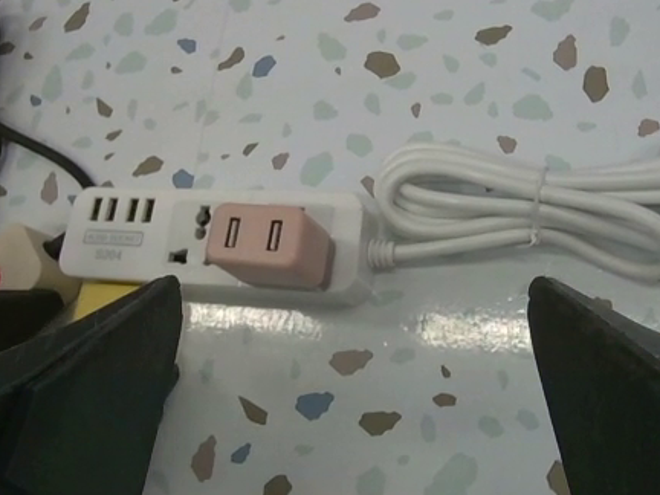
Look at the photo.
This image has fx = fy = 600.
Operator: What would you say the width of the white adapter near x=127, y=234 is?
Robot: Probably around 6 centimetres.
